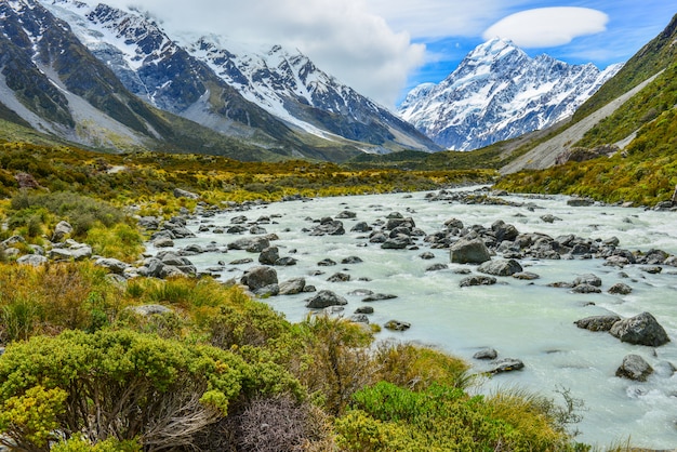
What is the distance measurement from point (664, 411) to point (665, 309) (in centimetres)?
593

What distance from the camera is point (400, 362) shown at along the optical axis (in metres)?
6.39

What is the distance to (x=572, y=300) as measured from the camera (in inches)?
489

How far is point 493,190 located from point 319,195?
25.3 m

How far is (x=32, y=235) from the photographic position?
17031 millimetres

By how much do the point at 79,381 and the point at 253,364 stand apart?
1.69 m

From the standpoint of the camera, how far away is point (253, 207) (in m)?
45.1

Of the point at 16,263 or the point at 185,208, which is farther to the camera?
the point at 185,208

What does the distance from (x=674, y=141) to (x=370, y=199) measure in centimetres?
3197

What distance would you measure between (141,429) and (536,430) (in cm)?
428

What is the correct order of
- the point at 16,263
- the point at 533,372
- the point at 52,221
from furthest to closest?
the point at 52,221
the point at 16,263
the point at 533,372

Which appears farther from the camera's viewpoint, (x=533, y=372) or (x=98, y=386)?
(x=533, y=372)

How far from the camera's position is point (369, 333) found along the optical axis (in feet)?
30.3

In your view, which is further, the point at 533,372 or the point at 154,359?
the point at 533,372

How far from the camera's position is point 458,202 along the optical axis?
151 ft

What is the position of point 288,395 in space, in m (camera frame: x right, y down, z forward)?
(-0.53, 1.79, 4.45)

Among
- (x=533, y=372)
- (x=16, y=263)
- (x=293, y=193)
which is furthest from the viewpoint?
(x=293, y=193)

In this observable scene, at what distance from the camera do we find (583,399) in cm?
699

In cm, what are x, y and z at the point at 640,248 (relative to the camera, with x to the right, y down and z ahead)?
(1375, 101, 1908)

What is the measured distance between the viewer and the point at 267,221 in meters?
32.8

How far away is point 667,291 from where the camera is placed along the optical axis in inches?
504

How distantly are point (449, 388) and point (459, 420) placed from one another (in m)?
0.77

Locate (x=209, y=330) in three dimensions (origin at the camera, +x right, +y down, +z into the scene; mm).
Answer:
(-1954, 1578, 6344)
